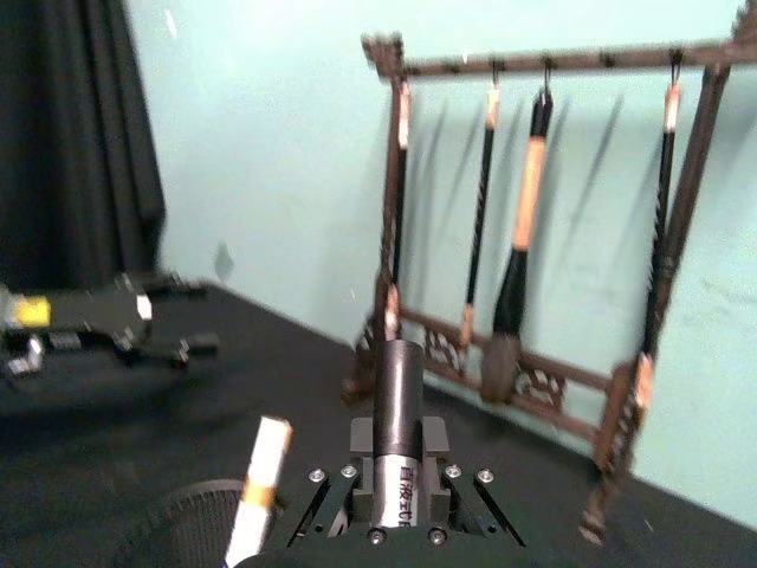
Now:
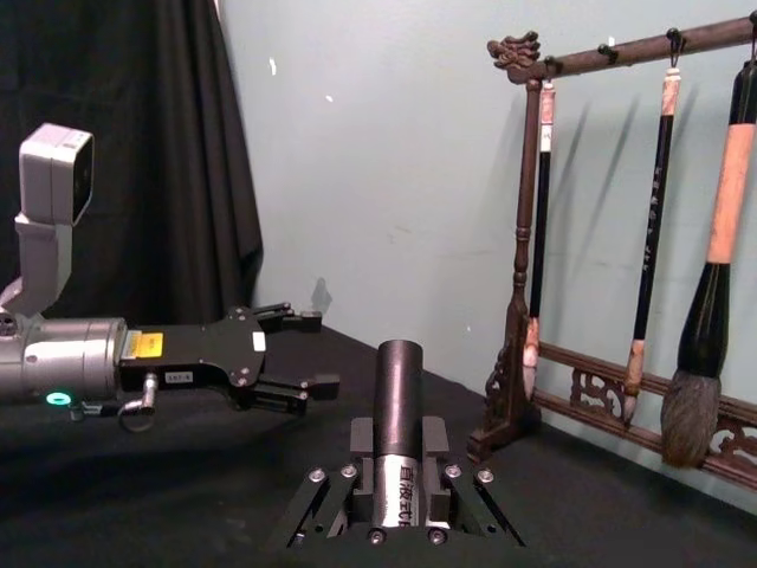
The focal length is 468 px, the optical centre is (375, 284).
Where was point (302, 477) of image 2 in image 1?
[190, 426]
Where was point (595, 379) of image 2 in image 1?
[439, 336]
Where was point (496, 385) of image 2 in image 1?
[365, 343]
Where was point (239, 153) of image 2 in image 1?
[137, 112]
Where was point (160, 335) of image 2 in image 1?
[45, 300]
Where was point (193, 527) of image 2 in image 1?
[85, 471]
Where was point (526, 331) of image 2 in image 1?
[388, 296]
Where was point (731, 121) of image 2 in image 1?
[530, 135]
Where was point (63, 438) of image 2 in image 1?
out of view
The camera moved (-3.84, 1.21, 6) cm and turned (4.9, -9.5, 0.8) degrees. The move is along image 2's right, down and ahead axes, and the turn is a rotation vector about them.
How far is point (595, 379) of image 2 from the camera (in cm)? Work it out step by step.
In image 1: (439, 336)
Lens distortion: small
Without the rotation = (439, 336) rotated by (-4.9, 9.5, -0.8) degrees = (523, 378)
Disparity in x = 523 - 595 = -72 px
Pixels from centre = 523 - 375 = 148 px
Depth = (focal length * move right - pixels from centre * move ahead) / disparity = (468 * (-3.84) - 148 * 6) / (-72) = (-1797.12 - 888) / (-72) = -2685.12 / (-72) = 37.3 cm
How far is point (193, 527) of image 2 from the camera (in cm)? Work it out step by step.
In image 1: (85, 471)
Lens distortion: small
Without the rotation = (85, 471) rotated by (-4.9, 9.5, -0.8) degrees = (178, 505)
Disparity in y = 505 - 527 = -22 px
Pixels from centre = 505 - 284 = 221 px
Depth = (focal length * move down - pixels from centre * move ahead) / disparity = (468 * 1.21 - 221 * 6) / (-22) = (566.28 - 1326) / (-22) = -759.72 / (-22) = 34.5 cm
